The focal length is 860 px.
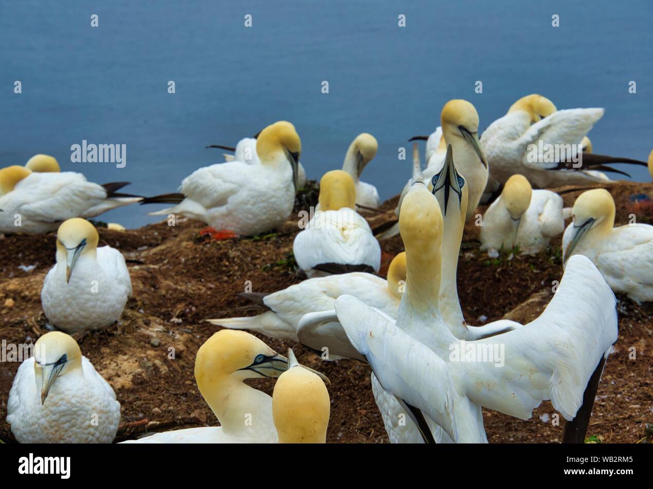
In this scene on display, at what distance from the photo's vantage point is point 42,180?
9.13 meters

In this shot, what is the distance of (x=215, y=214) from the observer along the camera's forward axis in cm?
885

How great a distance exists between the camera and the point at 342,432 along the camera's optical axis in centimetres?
558

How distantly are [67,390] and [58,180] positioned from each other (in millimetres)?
4406

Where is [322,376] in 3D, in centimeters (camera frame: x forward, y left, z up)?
(423, 2, -65)

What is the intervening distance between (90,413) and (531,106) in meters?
6.98

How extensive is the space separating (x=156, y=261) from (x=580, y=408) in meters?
5.54

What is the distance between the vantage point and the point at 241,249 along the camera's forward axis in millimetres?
8437

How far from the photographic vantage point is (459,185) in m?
4.84

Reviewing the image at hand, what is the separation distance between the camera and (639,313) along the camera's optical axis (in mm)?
6455

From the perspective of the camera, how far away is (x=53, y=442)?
5.08m

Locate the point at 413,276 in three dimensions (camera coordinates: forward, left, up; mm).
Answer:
(4141, -417, -157)

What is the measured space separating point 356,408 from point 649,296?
242cm

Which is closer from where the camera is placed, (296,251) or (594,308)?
(594,308)

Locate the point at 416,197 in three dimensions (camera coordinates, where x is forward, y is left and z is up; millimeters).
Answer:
(3998, -420, 221)

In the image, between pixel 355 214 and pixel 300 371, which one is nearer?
pixel 300 371

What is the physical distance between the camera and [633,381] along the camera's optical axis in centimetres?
576

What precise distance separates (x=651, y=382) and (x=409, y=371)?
2.81 m

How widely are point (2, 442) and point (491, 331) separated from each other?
3031 mm

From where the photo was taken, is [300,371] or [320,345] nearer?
[300,371]

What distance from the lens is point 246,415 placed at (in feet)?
14.2
